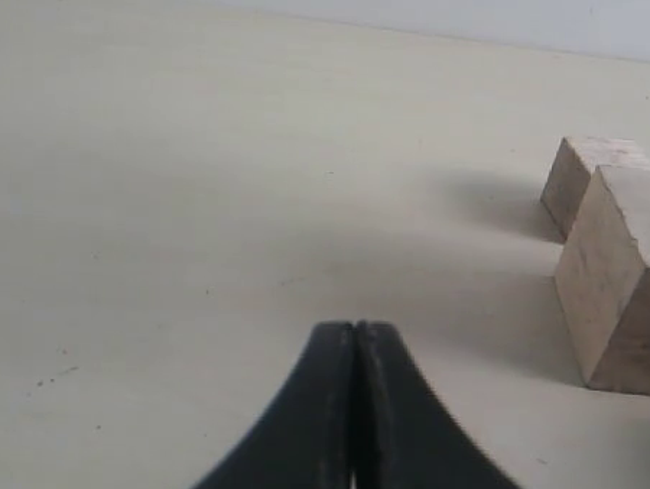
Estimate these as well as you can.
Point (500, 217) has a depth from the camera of 44 centimetres.
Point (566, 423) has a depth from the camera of 32 centimetres.
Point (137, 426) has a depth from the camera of 31 centimetres.
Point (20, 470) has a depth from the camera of 29 centimetres.
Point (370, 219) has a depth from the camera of 43 centimetres.
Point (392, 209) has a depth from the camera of 44 centimetres.
